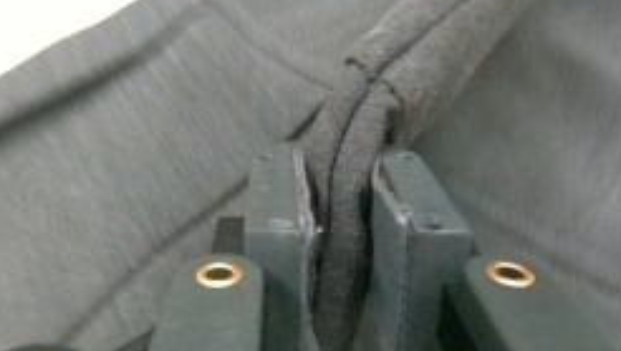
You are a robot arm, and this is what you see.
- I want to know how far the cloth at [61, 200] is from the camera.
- 15.8 cm
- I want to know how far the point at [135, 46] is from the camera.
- 18.9 cm
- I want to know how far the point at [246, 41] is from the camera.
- 18.6 cm
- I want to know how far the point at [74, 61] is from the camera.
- 18.5 cm
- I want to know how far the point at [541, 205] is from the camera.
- 15.7 cm
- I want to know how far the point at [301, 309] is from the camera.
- 7.8 cm
